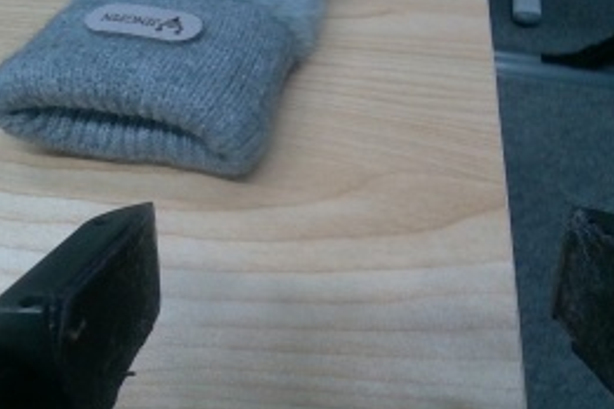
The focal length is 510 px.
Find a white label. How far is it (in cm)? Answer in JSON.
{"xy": [151, 22], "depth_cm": 15.9}
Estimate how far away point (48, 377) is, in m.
0.06
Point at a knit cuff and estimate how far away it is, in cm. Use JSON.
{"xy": [144, 97], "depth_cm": 14.4}
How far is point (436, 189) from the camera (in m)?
0.16
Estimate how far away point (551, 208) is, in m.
0.98
